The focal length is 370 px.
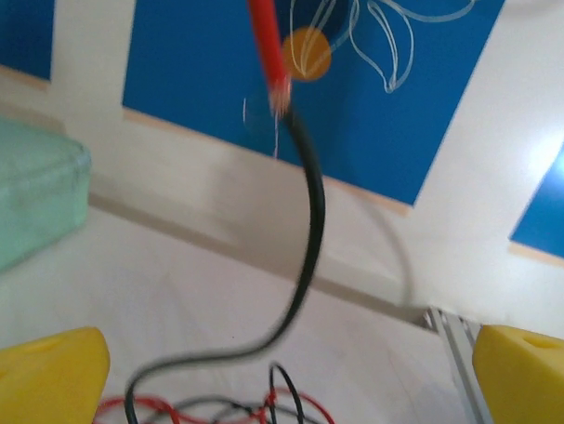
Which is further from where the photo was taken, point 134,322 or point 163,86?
point 163,86

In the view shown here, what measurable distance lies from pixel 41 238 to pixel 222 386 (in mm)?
236

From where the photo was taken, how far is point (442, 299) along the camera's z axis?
49.7 cm

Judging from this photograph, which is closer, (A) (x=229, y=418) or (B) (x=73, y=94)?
(A) (x=229, y=418)

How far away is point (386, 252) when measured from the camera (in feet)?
1.610

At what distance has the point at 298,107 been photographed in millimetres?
456

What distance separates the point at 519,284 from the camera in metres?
0.469

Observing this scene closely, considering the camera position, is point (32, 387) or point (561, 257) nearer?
point (32, 387)

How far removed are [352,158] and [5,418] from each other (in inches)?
17.05

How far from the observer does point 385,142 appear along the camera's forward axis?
0.447 meters

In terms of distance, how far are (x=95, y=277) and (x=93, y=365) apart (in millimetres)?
305

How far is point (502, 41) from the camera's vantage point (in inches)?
15.37

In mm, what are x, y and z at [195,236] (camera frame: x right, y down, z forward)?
(-127, 36, 537)

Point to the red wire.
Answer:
(265,34)

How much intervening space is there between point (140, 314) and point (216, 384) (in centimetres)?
9.9

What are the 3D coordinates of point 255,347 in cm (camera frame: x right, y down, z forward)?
(-2.5, 12.5, 33.7)

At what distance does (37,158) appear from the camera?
0.355 metres

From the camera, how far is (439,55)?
406 mm
